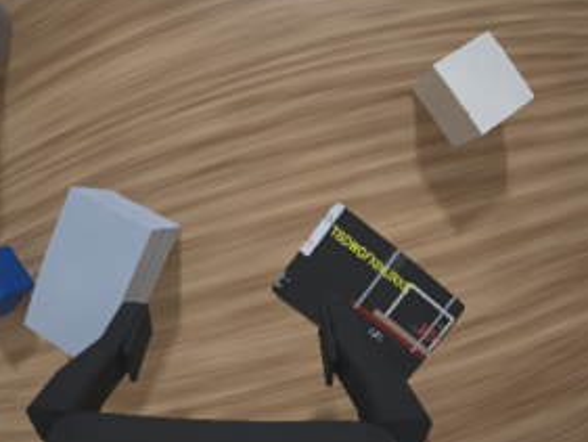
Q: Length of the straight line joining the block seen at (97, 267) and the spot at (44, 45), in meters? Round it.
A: 0.15 meters
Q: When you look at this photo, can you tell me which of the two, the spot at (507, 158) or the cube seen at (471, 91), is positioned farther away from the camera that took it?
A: The spot at (507, 158)
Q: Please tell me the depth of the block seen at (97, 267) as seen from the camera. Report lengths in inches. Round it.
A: 6 inches
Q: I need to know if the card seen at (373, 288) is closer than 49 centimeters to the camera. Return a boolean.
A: True
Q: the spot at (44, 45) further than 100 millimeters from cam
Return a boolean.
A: True
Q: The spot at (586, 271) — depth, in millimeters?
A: 196 millimeters
